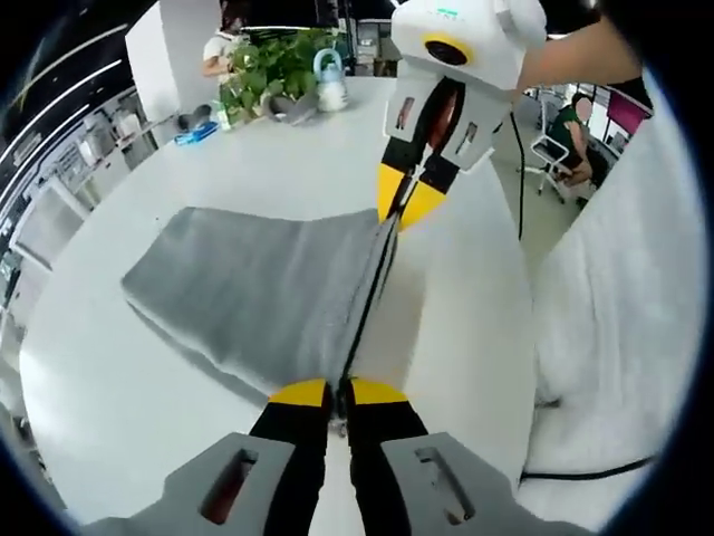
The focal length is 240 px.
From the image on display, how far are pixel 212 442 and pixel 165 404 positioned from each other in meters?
0.06

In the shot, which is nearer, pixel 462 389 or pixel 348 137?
pixel 462 389

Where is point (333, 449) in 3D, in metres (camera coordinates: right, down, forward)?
(-0.011, 0.132, 0.139)

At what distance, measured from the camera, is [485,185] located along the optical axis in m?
0.33

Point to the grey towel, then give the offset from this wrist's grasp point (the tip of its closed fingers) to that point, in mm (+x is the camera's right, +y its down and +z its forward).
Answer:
(262, 296), offset (-76, -27, 85)

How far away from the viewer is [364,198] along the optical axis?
310mm

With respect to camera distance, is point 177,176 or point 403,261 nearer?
point 403,261

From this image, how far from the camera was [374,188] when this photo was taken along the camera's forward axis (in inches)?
12.74

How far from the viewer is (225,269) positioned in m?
0.23

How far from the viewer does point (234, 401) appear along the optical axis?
0.521 feet

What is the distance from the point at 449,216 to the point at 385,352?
0.654 ft

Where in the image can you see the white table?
(134, 413)

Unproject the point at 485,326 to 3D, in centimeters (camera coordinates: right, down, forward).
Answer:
(13.2, 5.2, 19.3)

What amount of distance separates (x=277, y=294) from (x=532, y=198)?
7.849 feet

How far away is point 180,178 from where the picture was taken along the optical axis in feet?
1.39

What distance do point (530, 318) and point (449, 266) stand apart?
4.39 inches

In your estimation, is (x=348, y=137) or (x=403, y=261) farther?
(x=348, y=137)

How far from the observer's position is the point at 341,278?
0.22 m

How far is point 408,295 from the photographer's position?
0.714 ft
